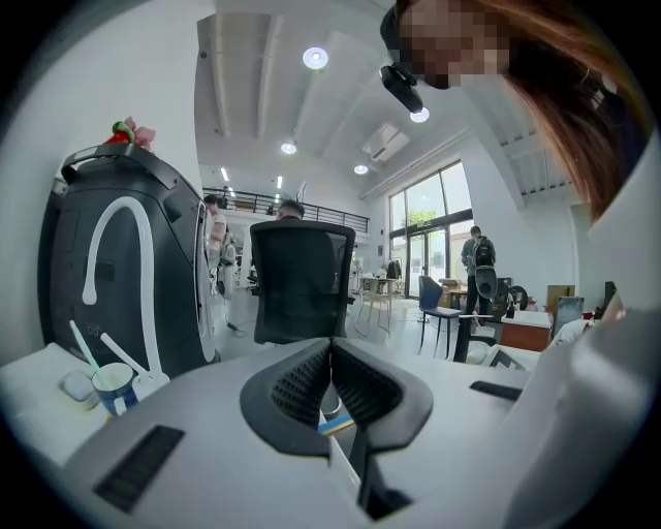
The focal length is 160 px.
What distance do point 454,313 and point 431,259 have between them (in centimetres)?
404.2

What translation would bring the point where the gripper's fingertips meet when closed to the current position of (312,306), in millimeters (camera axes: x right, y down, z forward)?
(-97, 172, 667)

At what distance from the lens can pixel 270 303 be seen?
2.638 ft

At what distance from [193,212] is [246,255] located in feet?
17.323

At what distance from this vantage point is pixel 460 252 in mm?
3921

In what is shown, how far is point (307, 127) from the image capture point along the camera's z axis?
4531 mm

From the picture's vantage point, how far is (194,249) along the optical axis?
54.2 cm

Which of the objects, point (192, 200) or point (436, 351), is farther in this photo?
point (436, 351)

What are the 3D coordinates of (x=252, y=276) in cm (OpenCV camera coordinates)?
(-276.9, 51.1, 527.3)

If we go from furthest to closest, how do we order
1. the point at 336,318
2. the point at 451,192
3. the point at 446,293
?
the point at 451,192 > the point at 446,293 > the point at 336,318

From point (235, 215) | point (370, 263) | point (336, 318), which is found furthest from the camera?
point (370, 263)

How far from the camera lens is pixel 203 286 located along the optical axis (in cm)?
64.0

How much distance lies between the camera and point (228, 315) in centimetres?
221.0

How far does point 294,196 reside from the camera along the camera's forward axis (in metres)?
6.401

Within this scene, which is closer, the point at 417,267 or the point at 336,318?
the point at 336,318

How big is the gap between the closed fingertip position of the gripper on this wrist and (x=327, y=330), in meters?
0.704

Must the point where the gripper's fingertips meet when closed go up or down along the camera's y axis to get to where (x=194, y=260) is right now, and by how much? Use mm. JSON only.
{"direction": "up", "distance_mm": 59}

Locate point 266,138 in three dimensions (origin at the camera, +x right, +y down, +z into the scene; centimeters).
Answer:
(-245.5, -482.5, 495.7)

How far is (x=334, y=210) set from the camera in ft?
22.768

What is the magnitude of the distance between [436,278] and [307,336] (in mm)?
5282

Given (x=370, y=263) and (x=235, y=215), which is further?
(x=370, y=263)

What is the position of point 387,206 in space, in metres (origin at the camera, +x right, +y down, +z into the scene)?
(2.556, -2.477, 6.468)

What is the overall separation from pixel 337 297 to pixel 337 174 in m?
7.210

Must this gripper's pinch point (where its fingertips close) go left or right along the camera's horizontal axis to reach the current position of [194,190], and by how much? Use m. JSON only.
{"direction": "left", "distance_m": 0.546}

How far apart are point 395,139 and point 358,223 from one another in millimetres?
3994

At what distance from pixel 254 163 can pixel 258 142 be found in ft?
2.933

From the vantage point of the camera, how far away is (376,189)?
644.0 centimetres
